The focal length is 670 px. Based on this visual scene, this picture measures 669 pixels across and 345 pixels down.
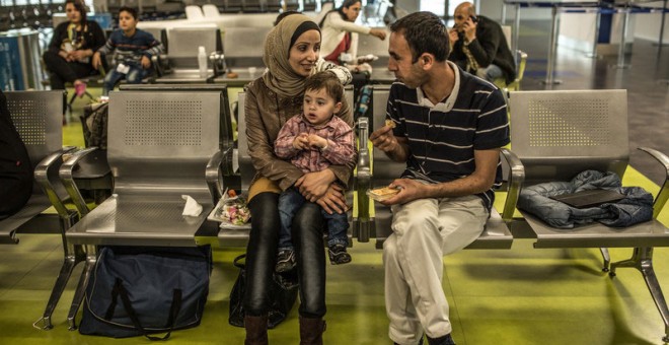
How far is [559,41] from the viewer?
52.9ft

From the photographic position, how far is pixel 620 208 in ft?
9.29

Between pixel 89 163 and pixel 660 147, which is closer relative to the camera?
pixel 89 163

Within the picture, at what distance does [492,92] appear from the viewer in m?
2.73

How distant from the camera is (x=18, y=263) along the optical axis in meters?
3.73

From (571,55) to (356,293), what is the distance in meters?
11.3

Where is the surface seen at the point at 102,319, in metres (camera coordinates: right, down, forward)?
(-1.02, 0.65, 2.95)

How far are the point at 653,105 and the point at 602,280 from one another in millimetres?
5288

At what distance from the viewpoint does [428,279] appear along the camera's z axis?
251 cm

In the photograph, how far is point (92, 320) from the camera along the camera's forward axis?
9.79 ft

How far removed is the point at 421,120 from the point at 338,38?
388 cm

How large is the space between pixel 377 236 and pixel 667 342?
133 centimetres

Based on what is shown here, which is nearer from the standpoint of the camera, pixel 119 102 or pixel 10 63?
pixel 119 102

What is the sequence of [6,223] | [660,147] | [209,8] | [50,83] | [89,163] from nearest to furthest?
[6,223] < [89,163] < [660,147] < [50,83] < [209,8]

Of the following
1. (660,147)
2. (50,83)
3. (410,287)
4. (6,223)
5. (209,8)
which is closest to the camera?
(410,287)

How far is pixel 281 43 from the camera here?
2941mm

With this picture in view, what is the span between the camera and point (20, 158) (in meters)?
3.22

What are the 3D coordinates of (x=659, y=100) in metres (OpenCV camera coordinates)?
(3.99, -0.88, 8.20)

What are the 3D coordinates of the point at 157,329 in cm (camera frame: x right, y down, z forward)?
(-79, 70, 298)

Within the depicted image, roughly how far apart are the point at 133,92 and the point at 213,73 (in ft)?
10.4

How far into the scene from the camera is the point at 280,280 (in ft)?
9.46

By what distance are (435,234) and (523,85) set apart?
24.3ft
